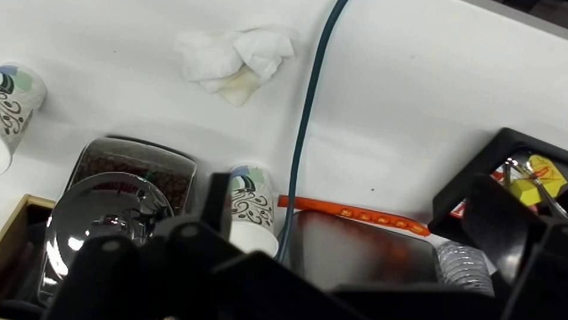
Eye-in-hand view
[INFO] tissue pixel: column 214, row 58
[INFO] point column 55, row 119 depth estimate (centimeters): 54.0
